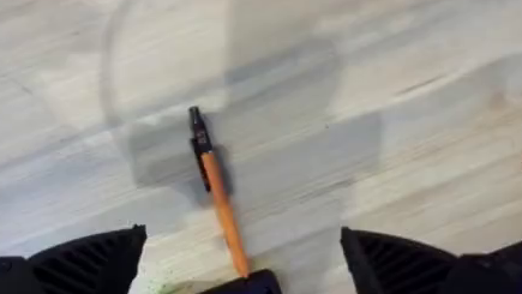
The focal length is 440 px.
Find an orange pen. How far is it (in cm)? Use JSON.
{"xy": [202, 141], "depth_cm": 32.5}
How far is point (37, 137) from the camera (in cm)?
31.5
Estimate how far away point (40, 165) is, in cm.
32.2
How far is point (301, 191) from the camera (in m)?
0.362
